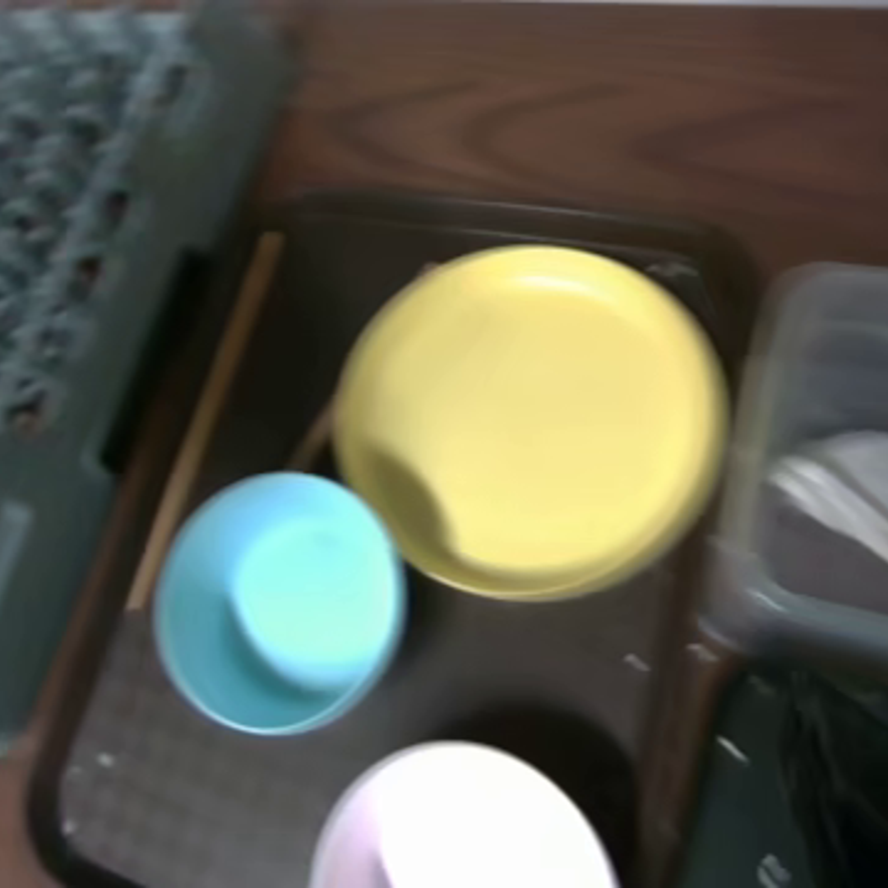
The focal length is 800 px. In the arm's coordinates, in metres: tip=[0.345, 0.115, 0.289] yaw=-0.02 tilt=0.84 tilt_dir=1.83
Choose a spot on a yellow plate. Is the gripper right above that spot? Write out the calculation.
Yellow plate: at (534, 403)
Spot straight below the gripper: (568, 751)
Gap right in the picture ≈ -0.004 m
Gap up in the picture ≈ 0.167 m
Picture right, in the arm's axes = (cos(yaw), sin(yaw)) = (cos(-0.02), sin(-0.02)) = (1.000, -0.020)
Picture up, in the arm's axes = (-sin(yaw), cos(yaw)) = (0.020, 1.000)
Move = gap right * picture right + gap up * picture up = -0.004 * (1.000, -0.020) + 0.167 * (0.020, 1.000) = (-0.001, 0.167) m
Goal = tip + move = (0.345, 0.115) + (-0.001, 0.167) = (0.344, 0.282) m
Distance to move = sqrt((-0.001)^2 + 0.167^2) = 0.167 m
Lined up (within 0.02 m)? 0.167 >= 0.02, so no
